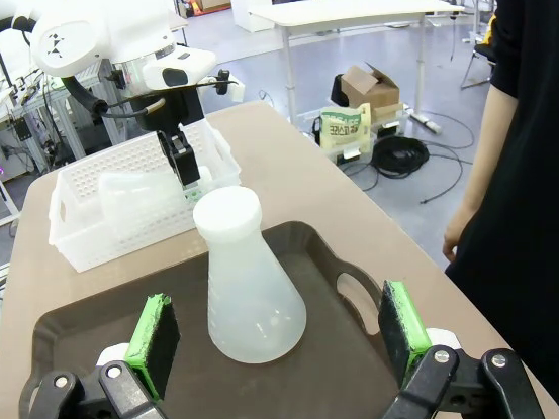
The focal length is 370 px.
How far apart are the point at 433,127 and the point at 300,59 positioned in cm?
192.1

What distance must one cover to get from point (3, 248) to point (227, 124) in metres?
2.056

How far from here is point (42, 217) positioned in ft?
1.972

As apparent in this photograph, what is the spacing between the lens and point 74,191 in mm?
596

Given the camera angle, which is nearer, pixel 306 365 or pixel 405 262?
pixel 306 365

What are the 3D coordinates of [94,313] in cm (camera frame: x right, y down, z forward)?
(-22.9, 12.9, 40.4)

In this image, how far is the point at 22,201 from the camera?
89.97 inches

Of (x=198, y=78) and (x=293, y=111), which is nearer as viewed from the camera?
(x=198, y=78)

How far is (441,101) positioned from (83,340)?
9.357 feet

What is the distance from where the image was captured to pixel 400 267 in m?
0.421

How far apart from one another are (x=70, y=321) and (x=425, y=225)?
5.169 feet

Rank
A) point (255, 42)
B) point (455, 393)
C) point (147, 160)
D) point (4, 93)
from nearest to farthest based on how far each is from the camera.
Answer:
1. point (455, 393)
2. point (147, 160)
3. point (4, 93)
4. point (255, 42)

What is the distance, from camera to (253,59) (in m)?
3.815

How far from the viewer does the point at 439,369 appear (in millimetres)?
81

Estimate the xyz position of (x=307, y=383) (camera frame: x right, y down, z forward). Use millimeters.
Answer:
(28, 167, 325)

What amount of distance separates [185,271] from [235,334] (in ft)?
0.460

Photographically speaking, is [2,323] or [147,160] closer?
[2,323]

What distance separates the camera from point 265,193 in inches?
22.11

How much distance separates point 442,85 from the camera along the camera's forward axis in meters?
2.834

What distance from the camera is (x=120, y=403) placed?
0.075 metres

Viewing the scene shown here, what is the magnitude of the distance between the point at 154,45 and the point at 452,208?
5.543 ft

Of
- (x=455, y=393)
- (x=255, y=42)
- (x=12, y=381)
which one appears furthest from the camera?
(x=255, y=42)

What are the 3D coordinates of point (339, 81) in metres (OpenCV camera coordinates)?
(0.376, -0.804, 2.191)
